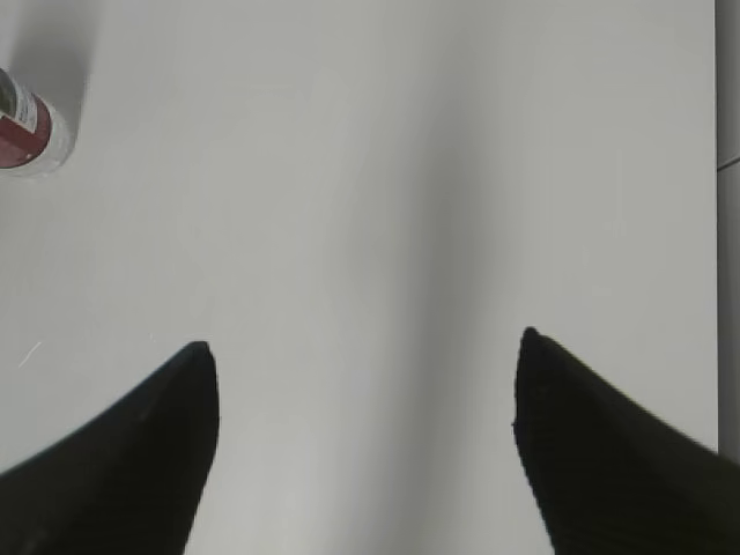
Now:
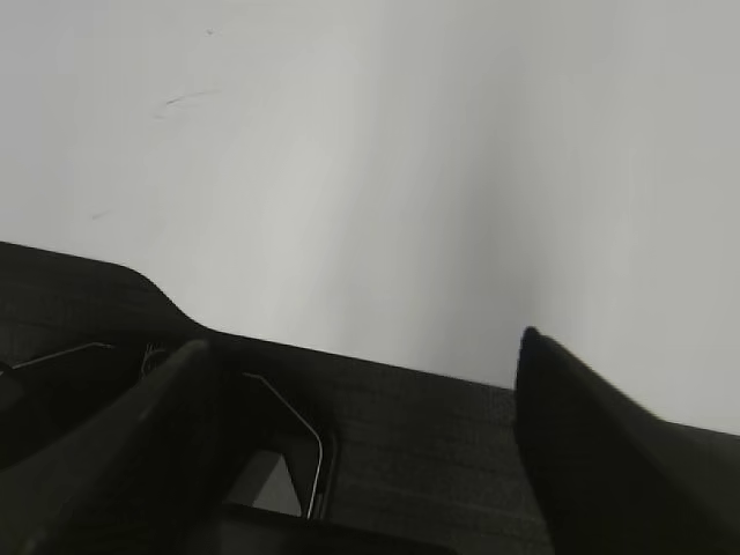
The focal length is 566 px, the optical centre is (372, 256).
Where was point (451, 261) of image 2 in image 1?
out of view
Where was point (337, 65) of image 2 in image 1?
[240, 465]
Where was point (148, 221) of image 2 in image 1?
out of view
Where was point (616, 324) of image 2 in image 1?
out of view
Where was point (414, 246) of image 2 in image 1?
out of view
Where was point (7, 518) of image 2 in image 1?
on the gripper
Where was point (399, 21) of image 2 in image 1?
[285, 421]
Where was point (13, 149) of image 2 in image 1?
out of view
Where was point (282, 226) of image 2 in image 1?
out of view
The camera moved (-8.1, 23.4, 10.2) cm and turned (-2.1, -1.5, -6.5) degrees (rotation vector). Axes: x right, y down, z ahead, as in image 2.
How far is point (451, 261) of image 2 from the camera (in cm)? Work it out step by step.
Match in image 1: out of view, so can't triangulate
Depth by eye ≈ 30.8 cm
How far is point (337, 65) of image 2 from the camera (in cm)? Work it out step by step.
Match in image 1: (240, 465)
Lens distortion: small
Without the rotation = (240, 465) rotated by (2.1, 1.5, 6.5) degrees = (236, 426)
Parallax in y = 426 − 65 = 361 px
Pixels from centre = 426 − 256 = 170 px
Depth = (focal length × move down − pixels from centre × move ahead) / parallax = (566 × 23.4 − 170 × 10.2) / 361 = (13244.4 − 1734) / 361 = 11510.4 / 361 = 31.9 cm
